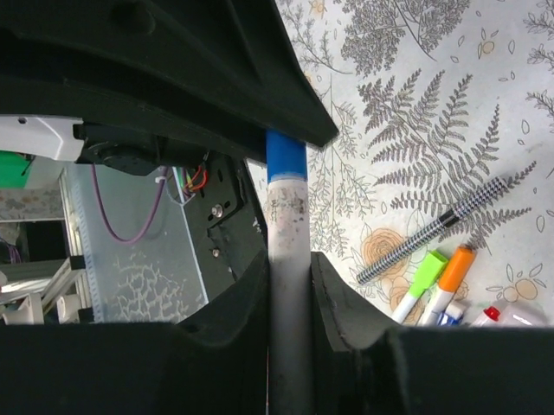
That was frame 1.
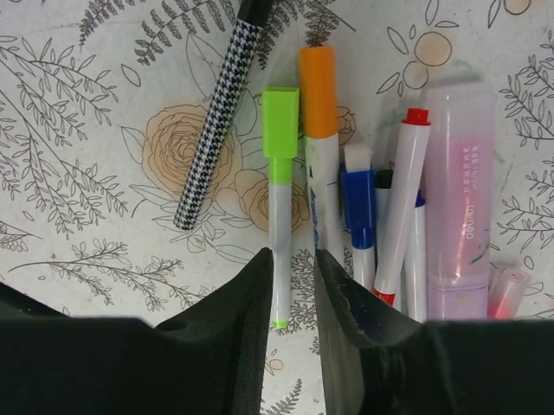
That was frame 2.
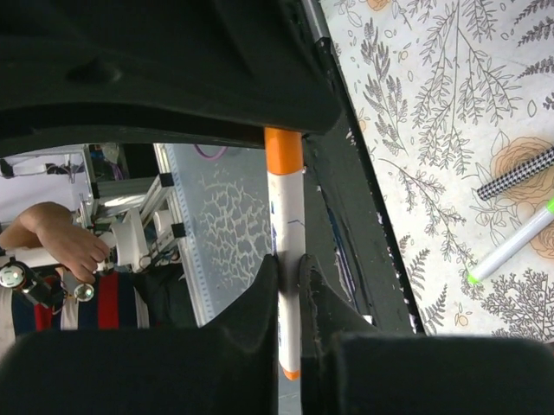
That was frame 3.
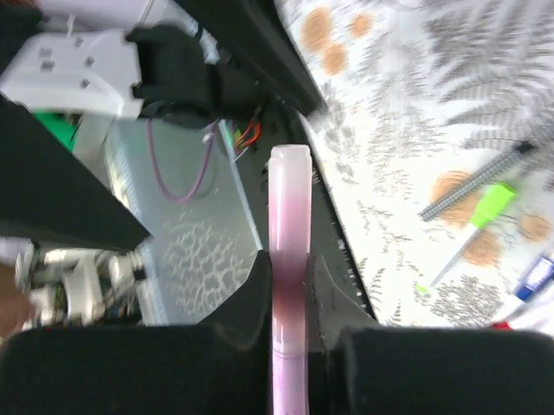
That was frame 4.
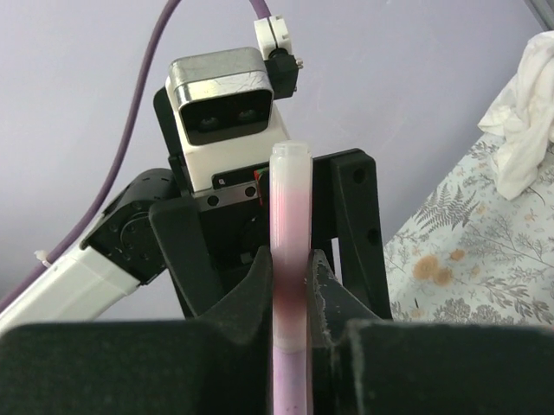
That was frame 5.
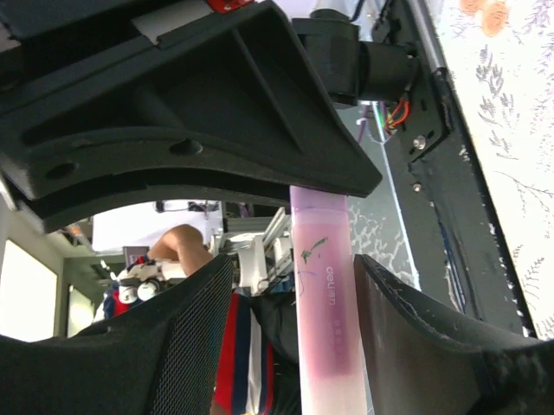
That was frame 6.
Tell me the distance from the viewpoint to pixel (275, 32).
0.140 m
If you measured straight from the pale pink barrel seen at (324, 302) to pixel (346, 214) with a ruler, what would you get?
0.036 m
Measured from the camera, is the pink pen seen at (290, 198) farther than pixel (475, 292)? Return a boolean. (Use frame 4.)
false
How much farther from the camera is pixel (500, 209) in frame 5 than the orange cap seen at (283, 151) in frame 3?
0.398 m
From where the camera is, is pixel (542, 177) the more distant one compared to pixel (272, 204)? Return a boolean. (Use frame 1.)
true
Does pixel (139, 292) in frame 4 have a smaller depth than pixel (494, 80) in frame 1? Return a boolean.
false
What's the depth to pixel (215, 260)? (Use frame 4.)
0.550 m
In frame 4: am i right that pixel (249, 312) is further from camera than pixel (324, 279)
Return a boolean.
false
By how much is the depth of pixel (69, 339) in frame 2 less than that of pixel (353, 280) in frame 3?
0.324 m
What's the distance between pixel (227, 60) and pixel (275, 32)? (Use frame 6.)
0.023 m
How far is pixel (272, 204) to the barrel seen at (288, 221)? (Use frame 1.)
0.009 m
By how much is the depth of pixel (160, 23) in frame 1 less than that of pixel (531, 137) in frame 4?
0.148 m
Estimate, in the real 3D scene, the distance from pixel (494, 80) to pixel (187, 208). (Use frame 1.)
0.366 m
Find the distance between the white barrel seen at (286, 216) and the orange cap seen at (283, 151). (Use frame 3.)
0.024 m
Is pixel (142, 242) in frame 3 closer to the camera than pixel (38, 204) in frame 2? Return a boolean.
false
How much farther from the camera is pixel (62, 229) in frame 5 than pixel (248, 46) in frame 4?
0.560 m
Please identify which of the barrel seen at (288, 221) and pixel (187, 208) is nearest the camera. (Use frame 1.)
the barrel seen at (288, 221)
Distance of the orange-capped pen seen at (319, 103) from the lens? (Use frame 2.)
0.130 m
